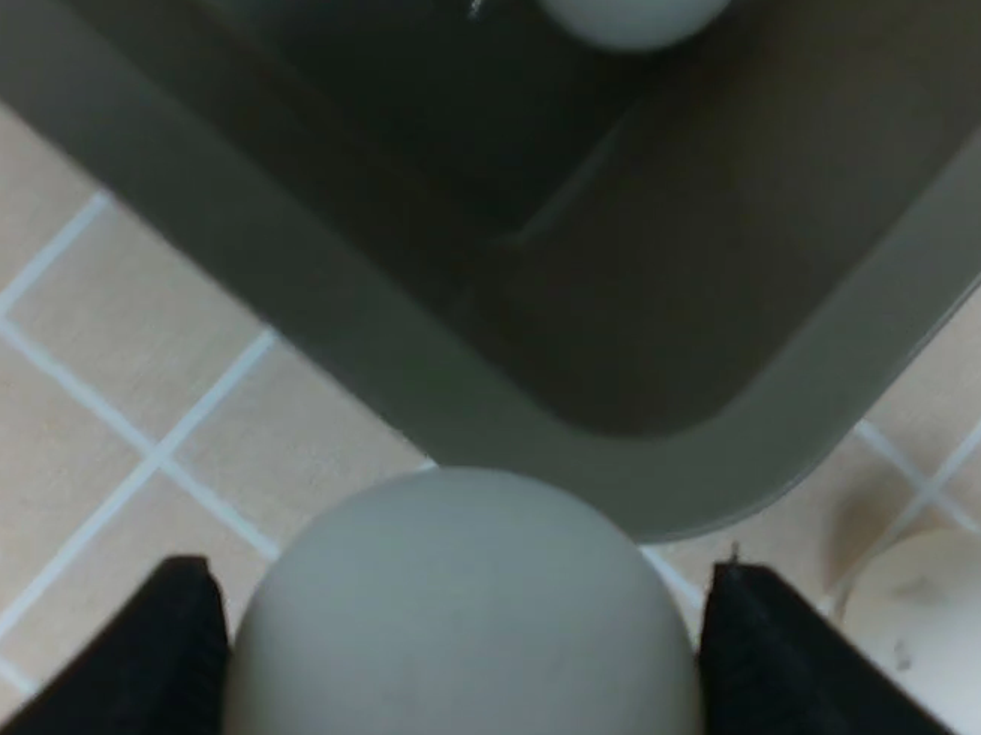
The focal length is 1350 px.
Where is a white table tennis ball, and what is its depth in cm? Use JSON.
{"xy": [463, 678], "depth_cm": 10.0}
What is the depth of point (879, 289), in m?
0.173
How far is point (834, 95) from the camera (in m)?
0.210
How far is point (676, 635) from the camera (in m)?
0.109
